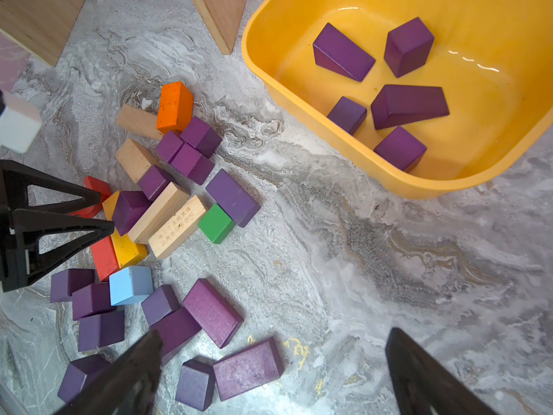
If the gripper slid straight sideways into the blue block seen at <132, 281>, which side of the blue block seen at <132, 281>, as the camera sees it, would not take the hit, right or left?
A: right
B: left
B
Measuring distance in pixels from the image's bottom edge, which of the purple brick seen at <341, 56> or the green block seen at <217, 224> is closer?
A: the green block
B: the purple brick
A
To help a person at the camera spot the blue block seen at <132, 281>, should I tell them it's right or left of the green block seen at <217, 224>?
A: right
B: left
B
If the purple brick seen at <341, 56> is pushed straight away from the purple bar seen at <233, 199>, which way does the purple brick seen at <341, 56> slide in the image, left or right?
A: left
B: right
B
If you push the purple bar sideways from its right side, as seen from the camera, does it move toward the gripper or away from the gripper?
A: toward the gripper
B: away from the gripper
B
